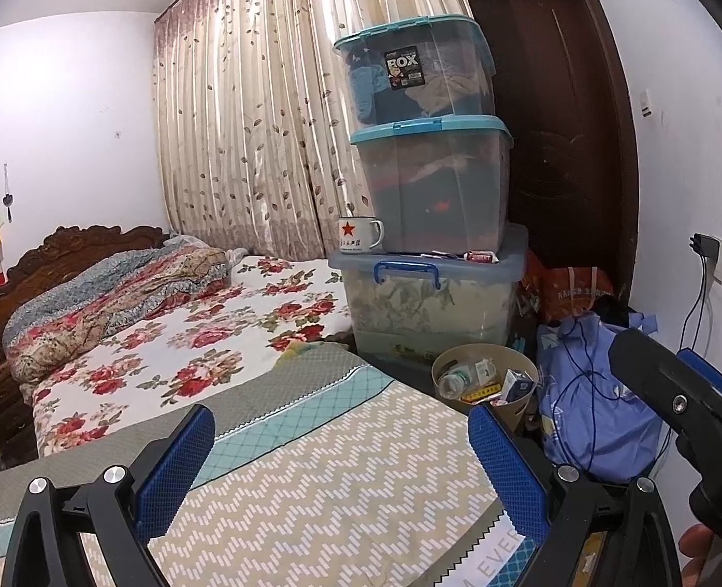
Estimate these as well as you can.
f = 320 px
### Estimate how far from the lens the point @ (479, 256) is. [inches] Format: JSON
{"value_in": 24.8}

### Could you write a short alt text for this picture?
A bedroom with a flowery bedspread, long patterned curtains and a stack of clear storage tubs beside a dark door.

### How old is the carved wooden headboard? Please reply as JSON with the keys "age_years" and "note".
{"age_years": null, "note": "The photo can't show how old the headboard is."}

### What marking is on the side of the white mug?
The mug has a red star with some writing beneath it.

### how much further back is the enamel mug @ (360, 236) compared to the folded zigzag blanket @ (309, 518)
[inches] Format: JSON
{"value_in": 17.8}

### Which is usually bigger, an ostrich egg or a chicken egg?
An ostrich egg is much bigger than a chicken egg.

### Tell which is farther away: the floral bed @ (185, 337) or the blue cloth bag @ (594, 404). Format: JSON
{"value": "floral bed"}

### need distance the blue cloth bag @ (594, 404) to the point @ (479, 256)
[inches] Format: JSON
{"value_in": 18.8}

